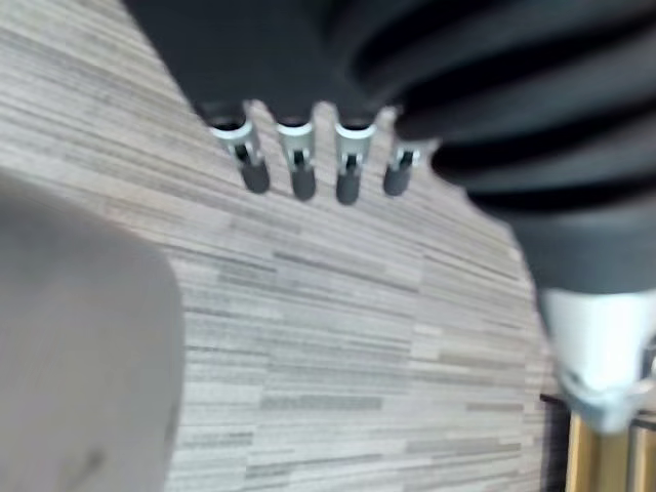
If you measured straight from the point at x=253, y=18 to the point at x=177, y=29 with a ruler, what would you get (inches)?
0.7
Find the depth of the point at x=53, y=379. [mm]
98
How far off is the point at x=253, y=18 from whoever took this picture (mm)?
71
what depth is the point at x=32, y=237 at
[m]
0.109
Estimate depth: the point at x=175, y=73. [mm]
85
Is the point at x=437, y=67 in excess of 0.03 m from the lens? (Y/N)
Y.
